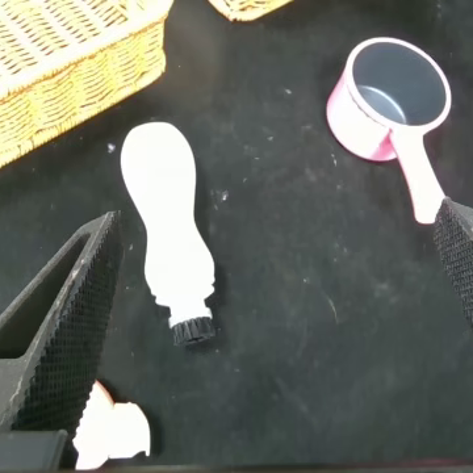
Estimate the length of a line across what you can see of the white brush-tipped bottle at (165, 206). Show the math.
Actual span ~ 14.6 cm
Opposite edges: (150, 124), (191, 342)
Span in the image = sqrt((191 - 150)**2 + (342 - 124)**2) = 222 px
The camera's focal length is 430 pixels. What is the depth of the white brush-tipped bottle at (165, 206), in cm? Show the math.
Depth = focal length * actual span / span in the image = 430 * 14.6 / 222 = 28.3 cm
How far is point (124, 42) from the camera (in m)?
0.282
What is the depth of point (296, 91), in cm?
36.9
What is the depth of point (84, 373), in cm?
9.1
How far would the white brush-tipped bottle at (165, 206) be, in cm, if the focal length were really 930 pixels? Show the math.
Depth = focal length * actual span / span in the image = 930 * 14.6 / 222 = 61.2 cm
